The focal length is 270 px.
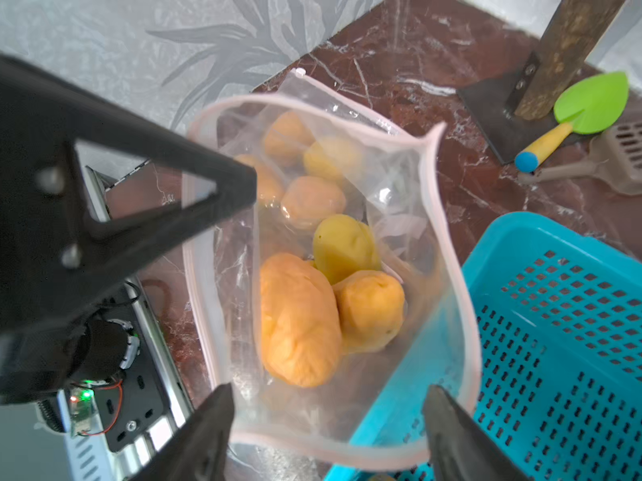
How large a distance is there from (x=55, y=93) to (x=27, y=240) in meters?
0.036

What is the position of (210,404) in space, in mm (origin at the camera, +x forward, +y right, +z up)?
(82, -33, -46)

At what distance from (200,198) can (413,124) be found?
0.384 metres

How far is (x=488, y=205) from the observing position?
1.128 feet

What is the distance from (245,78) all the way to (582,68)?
0.566 metres

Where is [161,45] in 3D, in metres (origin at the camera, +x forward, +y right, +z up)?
(0.431, -0.249, 0.285)

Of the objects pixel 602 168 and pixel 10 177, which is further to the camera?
pixel 602 168

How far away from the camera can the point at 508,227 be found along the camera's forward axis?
0.225 meters

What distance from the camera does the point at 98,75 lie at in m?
0.413

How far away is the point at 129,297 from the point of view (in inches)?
14.54

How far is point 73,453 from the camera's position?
1.009 ft

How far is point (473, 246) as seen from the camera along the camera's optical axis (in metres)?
0.327

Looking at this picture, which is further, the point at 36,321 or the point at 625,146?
the point at 625,146

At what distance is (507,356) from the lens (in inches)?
10.86

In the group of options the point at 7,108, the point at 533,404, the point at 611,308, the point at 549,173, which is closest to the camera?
the point at 7,108

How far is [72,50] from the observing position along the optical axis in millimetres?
378

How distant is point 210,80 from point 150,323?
0.405m
